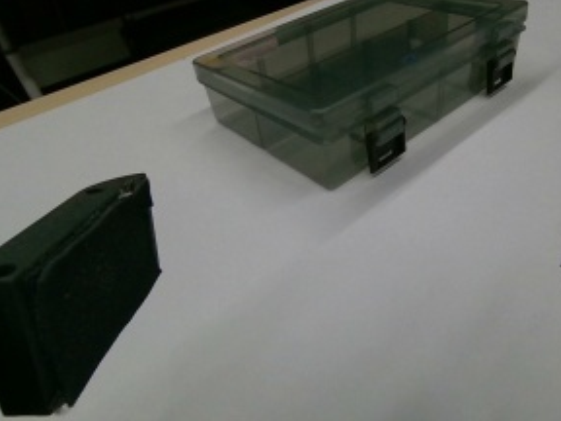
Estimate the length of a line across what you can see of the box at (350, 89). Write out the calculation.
Actual span ~ 21.1 cm
Edges: (237, 133), (523, 24)
Apparent span = sqrt((523 - 237)**2 + (133 - 24)**2) = 306 px
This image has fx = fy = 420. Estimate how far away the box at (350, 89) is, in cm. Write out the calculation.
Distance = focal length * actual span / apparent span = 420 * 21.1 / 306 = 29.0 cm
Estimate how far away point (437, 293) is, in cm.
17.4
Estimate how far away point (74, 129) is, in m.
0.324
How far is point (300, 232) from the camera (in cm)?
21.0
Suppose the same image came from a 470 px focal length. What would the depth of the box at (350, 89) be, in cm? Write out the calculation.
Distance = focal length * actual span / apparent span = 470 * 21.1 / 306 = 32.4 cm
